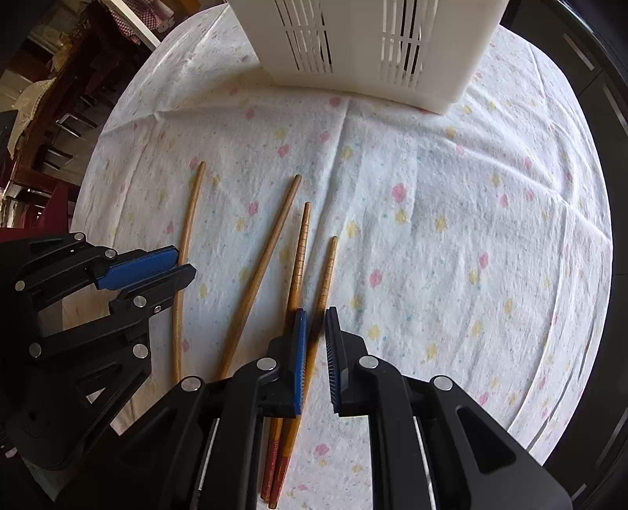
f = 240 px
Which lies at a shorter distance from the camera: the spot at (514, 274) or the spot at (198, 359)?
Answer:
spot at (514, 274)
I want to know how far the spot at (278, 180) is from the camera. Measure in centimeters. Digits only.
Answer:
14.1
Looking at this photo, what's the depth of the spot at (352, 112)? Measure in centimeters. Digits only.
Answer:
13.5
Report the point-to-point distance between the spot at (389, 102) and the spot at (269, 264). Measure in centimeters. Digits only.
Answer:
13.2
